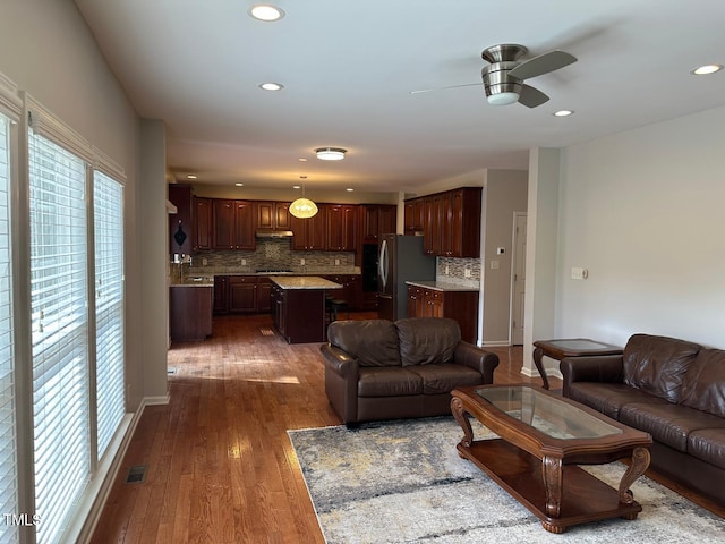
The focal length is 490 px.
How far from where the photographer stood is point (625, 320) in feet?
15.9

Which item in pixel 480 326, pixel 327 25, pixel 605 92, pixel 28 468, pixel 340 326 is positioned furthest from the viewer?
pixel 480 326

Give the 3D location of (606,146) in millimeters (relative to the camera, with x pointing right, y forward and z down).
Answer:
(2497, 5031, -1280)

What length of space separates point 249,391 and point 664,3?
4.47m

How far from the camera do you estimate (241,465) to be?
11.0 ft

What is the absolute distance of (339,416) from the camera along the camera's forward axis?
14.1 ft

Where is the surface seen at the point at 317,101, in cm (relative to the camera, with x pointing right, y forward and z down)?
(-35, 386, -134)

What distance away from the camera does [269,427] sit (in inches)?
160

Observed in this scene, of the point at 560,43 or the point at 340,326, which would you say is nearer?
the point at 560,43

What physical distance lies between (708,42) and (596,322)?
3.17 metres

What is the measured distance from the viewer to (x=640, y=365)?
4012 mm

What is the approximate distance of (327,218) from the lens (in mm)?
10781

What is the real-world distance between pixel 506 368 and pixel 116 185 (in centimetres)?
478

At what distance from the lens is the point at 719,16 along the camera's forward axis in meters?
2.38

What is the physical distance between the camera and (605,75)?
322 centimetres

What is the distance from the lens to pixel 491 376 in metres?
4.34

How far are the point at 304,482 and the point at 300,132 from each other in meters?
3.29

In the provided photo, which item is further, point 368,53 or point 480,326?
point 480,326

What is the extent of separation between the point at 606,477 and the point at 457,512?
3.92 ft

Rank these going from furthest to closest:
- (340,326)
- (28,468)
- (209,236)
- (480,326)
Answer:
(209,236)
(480,326)
(340,326)
(28,468)

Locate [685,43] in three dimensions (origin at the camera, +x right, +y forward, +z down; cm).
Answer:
(178, 270, -125)

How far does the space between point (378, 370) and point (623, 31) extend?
2.99m

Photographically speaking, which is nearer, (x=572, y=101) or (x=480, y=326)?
(x=572, y=101)
